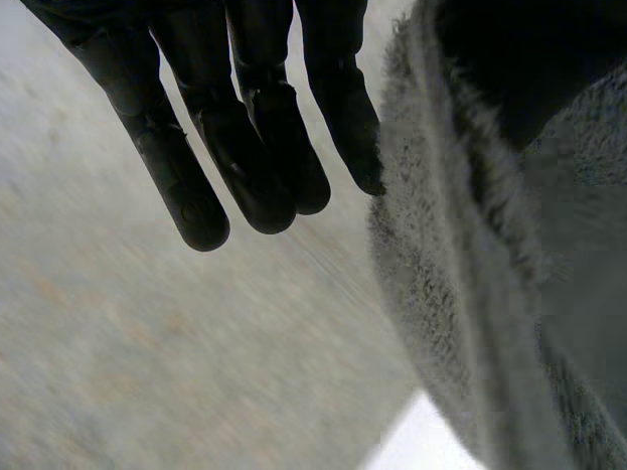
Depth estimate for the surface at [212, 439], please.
Judging by eye, the surface at [212, 439] is 63.2 centimeters from the camera.
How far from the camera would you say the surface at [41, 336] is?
The estimated depth of the surface at [41, 336] from the camera is 60.3 centimeters.
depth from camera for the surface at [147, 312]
Judging by eye, the surface at [147, 312] is 64.2 centimeters from the camera.
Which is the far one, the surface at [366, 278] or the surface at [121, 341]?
Of the two, the surface at [366, 278] and the surface at [121, 341], the farther is the surface at [366, 278].
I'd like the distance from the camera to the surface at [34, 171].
The distance between the lens and the surface at [34, 171] is 64.0 centimeters.
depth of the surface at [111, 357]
Judging by eye, the surface at [111, 357] is 61.9 centimeters from the camera.
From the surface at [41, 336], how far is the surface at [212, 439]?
The distance separating the surface at [41, 336] and the surface at [212, 439] is roughly 30.9 centimeters.
